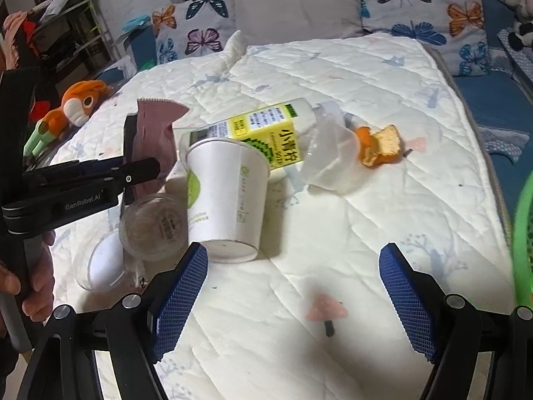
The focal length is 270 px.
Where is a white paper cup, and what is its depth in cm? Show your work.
Location: (226, 172)
Opposite edges: (227, 138), (227, 262)
Size in pixels = 262 - 138 = 124 px
True size ≈ 9.8 cm
Depth = focal length * true size / size in pixels = 270 * 9.8 / 124 = 21.3 cm
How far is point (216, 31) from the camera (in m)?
1.121
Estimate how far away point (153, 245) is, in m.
0.197
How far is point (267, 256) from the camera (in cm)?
20.8
